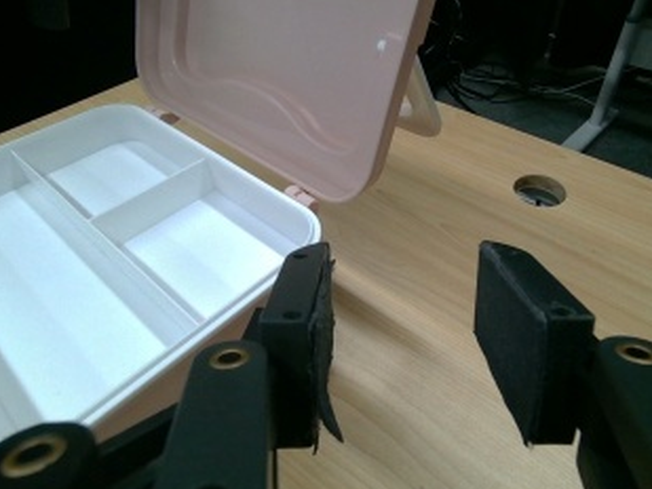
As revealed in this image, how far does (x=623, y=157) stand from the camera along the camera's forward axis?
59.56 inches

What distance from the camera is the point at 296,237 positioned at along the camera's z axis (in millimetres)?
248

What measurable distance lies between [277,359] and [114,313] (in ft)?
0.611

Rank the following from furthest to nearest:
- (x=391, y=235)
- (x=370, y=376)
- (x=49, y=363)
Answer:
1. (x=391, y=235)
2. (x=370, y=376)
3. (x=49, y=363)

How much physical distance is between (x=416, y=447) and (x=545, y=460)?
0.076 metres

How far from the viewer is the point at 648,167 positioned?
4.805ft

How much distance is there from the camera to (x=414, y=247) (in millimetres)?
391

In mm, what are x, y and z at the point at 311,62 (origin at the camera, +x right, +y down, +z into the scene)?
(-8, -107, 269)

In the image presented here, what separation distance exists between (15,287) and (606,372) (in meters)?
0.275

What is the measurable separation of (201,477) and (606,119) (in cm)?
194.4

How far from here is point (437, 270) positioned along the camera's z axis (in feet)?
1.213

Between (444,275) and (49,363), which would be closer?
(49,363)

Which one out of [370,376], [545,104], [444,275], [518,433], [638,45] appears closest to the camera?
[518,433]

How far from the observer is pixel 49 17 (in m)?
0.339

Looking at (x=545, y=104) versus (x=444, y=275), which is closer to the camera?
(x=444, y=275)

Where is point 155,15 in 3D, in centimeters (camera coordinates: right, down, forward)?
(-12.2, -16.5, 34.2)

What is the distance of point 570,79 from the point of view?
6.106ft

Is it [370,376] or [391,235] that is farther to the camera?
[391,235]

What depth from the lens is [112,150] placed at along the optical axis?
1.100ft

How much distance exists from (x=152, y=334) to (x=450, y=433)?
0.184 meters

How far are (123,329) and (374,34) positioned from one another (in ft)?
0.626

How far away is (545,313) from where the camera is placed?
0.225ft

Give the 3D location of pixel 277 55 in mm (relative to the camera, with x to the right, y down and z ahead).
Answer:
(-29, -116, 286)
